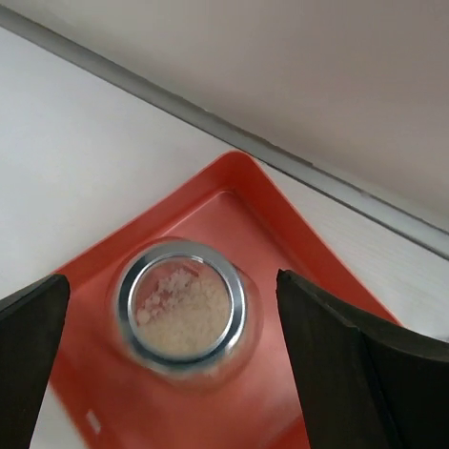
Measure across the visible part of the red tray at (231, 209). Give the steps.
Physical size ≈ 20.4 cm
Edges: (82, 433), (335, 256)
Apparent size = sqrt((335 - 82)^2 + (433 - 256)^2) = 309 px
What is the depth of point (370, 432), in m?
0.074
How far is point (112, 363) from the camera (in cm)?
28.2
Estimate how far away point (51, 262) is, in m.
0.308
